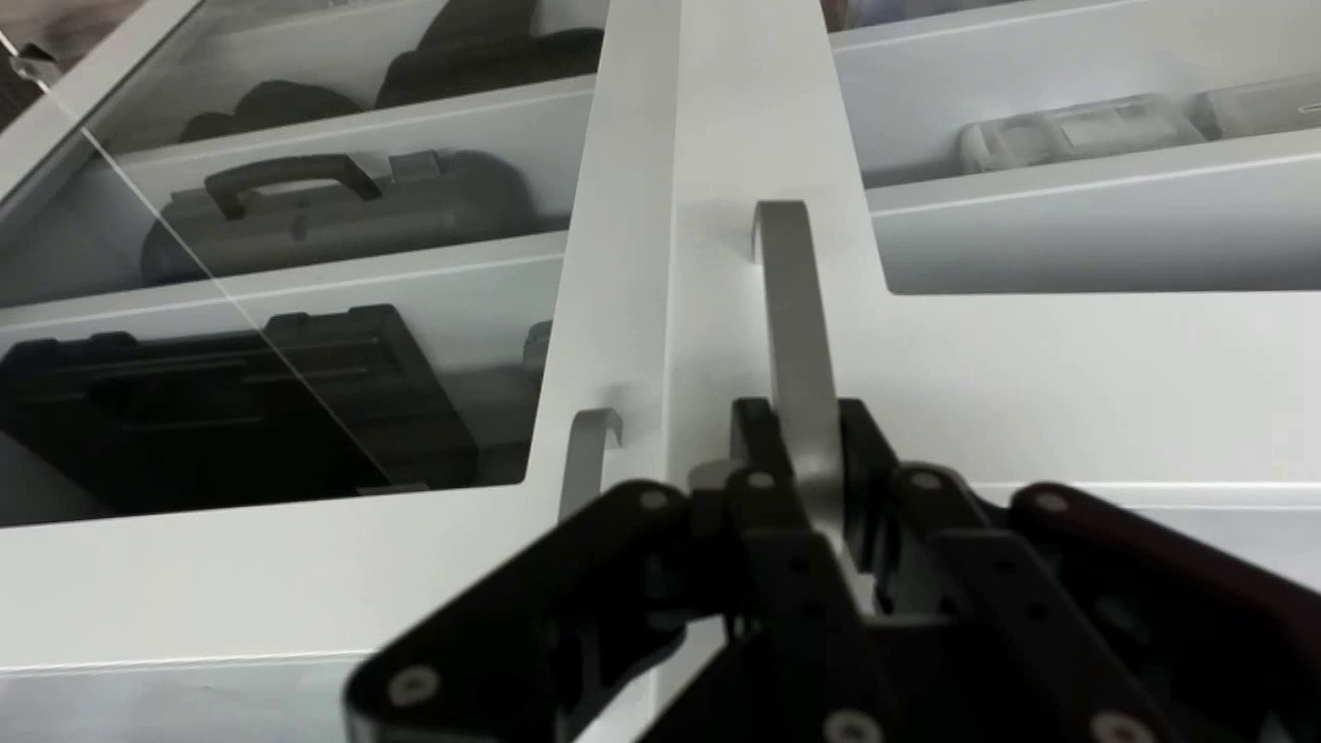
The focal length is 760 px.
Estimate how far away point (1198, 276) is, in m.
0.467
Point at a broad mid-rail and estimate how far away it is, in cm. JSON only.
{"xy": [1125, 392], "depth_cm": 19.4}
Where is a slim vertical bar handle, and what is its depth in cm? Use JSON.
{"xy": [797, 319], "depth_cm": 17.5}
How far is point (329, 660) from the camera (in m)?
0.274
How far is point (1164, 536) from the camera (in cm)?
11.2
